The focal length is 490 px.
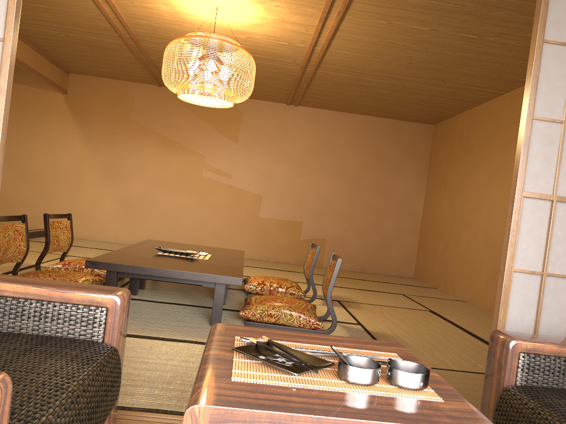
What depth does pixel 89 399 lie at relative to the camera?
1050 mm

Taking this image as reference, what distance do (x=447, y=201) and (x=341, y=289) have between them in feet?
7.74

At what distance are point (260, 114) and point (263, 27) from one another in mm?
3103

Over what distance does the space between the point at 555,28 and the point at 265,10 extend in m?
2.25

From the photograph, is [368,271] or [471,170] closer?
[471,170]

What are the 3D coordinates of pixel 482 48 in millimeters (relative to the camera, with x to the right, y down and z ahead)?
(1799, -1564, 4413)

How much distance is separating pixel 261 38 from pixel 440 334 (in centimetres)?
325

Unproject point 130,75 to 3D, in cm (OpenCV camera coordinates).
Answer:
(-222, -213, 712)

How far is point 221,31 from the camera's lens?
482cm

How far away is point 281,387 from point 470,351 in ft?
9.67

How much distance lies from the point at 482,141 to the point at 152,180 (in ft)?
15.6

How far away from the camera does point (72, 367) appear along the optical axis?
1099 millimetres

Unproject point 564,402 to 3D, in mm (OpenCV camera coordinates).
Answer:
(741, 477, 1290)

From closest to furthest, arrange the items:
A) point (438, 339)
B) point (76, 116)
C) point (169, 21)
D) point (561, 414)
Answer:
point (561, 414), point (438, 339), point (169, 21), point (76, 116)

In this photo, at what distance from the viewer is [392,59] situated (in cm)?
503

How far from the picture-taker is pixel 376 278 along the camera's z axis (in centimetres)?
727

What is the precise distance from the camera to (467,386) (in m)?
2.66

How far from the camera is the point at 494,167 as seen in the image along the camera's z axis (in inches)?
226

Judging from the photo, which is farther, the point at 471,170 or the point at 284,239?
the point at 284,239

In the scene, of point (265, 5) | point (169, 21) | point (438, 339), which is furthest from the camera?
point (169, 21)

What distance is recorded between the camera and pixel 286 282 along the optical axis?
4577 millimetres

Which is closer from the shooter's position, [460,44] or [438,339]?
[438,339]

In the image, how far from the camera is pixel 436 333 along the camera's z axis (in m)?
3.91
